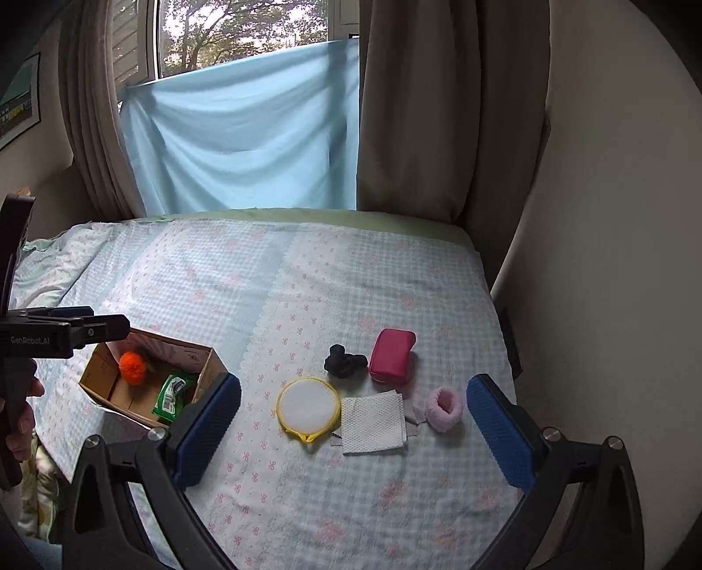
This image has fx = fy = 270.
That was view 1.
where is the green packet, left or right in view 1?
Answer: left
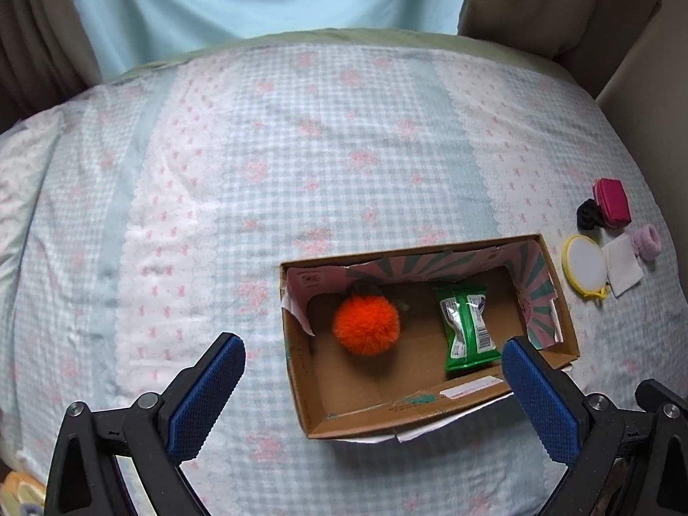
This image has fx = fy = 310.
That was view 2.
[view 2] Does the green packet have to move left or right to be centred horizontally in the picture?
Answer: left
